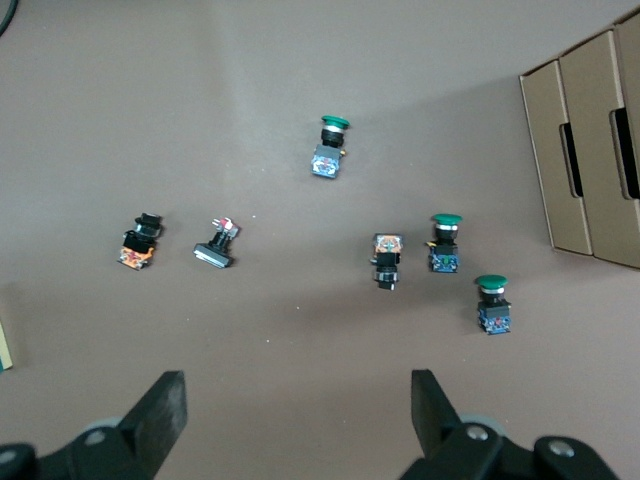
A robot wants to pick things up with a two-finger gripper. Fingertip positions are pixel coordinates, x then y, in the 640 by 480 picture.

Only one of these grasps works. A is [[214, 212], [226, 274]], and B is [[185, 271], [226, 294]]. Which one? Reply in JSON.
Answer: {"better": "A", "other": "misses"}

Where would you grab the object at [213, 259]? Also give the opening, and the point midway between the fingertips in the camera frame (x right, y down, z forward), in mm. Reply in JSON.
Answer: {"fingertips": [[209, 215], [237, 271]], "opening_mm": 87, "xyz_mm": [-139, 3, 544]}

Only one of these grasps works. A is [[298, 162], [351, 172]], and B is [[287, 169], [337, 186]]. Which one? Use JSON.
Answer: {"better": "A", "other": "slips"}

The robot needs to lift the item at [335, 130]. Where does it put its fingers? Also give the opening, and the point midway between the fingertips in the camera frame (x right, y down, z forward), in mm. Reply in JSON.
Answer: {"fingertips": [[309, 143], [351, 153]], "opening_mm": 58, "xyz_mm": [11, -126, 524]}

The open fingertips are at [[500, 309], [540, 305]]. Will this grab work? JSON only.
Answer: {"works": false, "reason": "finger_hits_object"}

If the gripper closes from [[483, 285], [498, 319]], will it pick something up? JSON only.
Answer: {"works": false, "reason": "too_narrow"}

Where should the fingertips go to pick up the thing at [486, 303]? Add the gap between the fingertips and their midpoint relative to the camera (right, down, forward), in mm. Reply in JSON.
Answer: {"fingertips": [[471, 304], [511, 301]], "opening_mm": 57, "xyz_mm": [239, 87, 547]}

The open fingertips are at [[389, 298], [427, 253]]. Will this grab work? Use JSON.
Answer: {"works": false, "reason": "slips"}

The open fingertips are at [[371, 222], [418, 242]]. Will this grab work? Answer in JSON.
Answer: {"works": false, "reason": "slips"}

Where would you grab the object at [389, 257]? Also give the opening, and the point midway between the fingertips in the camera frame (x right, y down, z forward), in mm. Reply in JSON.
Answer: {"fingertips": [[363, 259], [404, 261]], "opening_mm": 57, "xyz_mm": [86, 26, 543]}

